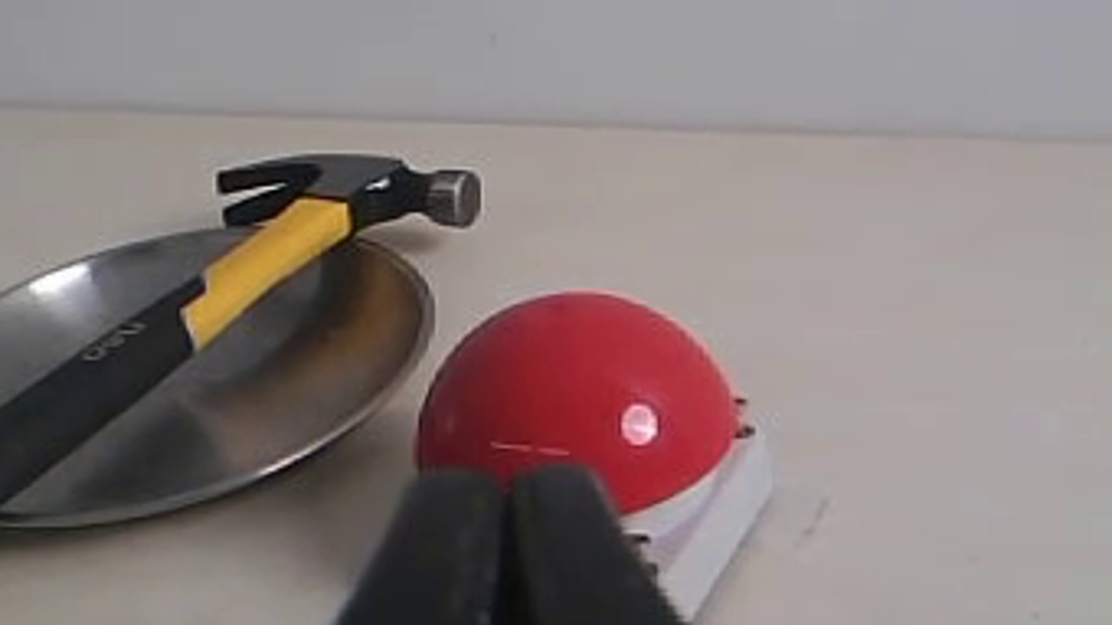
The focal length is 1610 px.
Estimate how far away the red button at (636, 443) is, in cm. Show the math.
True size: about 10.3 cm
Edge pixels: (459, 343), (761, 514)
Apparent size = sqrt((761 - 459)^2 + (514 - 343)^2) = 347 px
Distance from the camera = focal length * true size / apparent size = 1610 * 10.3 / 347 = 47.8 cm
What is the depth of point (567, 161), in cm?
75.2
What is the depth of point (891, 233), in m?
0.638
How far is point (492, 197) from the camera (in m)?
0.727
